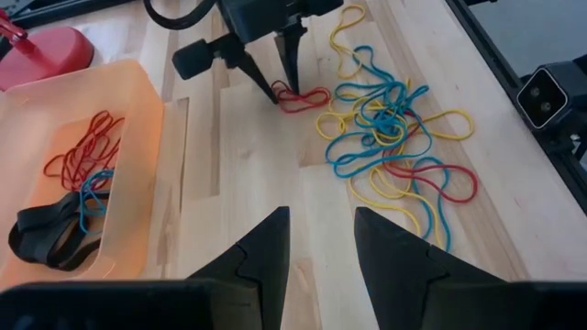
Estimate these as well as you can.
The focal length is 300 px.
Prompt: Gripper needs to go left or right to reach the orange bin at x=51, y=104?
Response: For the orange bin, it's left.

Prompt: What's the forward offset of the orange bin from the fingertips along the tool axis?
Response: 0.30 m or so.

